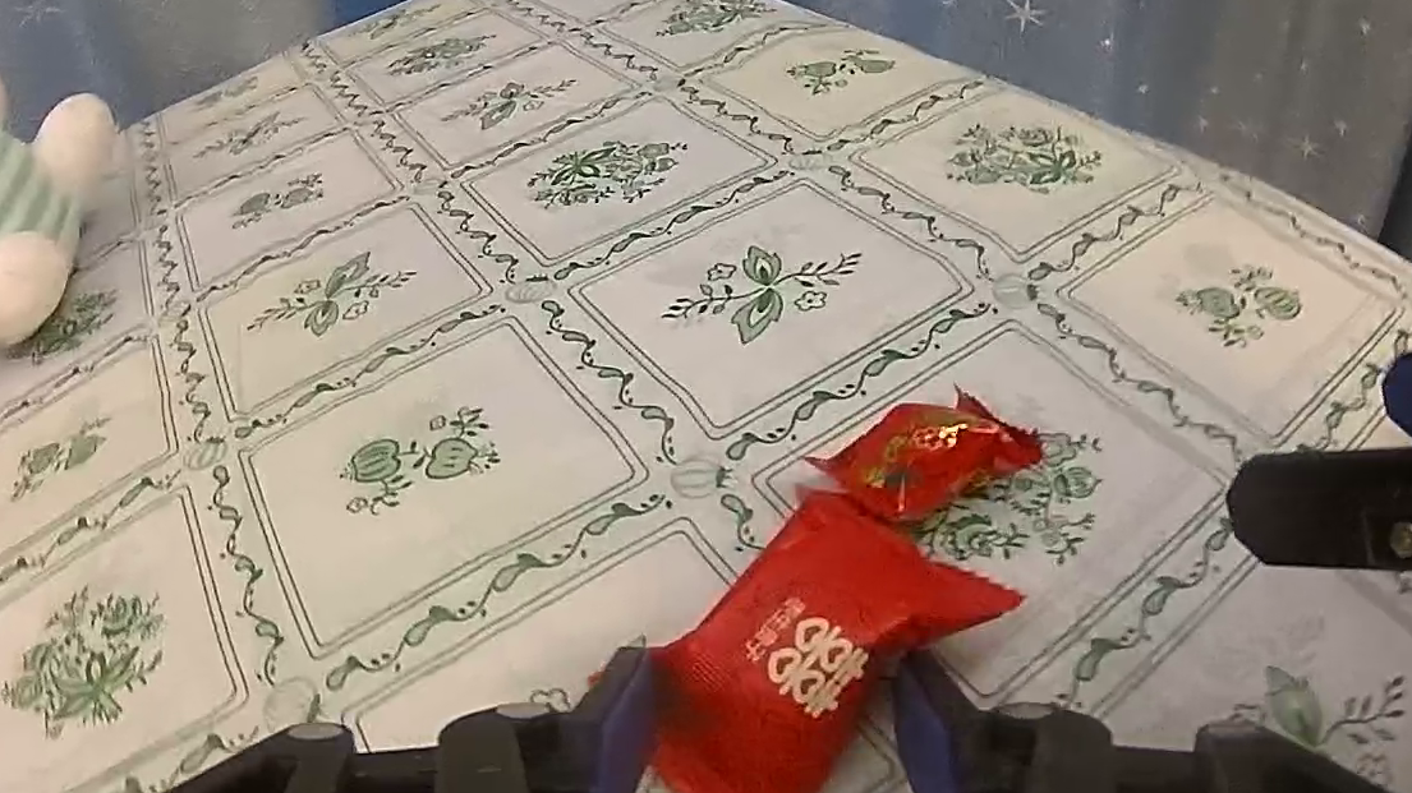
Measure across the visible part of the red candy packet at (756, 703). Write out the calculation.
Real span ≈ 5.9 cm
Edge pixels: (671, 788), (915, 546)
Span in pixels = √((915 − 671)² + (788 − 546)²) = 344 px
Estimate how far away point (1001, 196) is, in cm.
27.9
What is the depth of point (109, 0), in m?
0.422
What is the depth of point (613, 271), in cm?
26.4
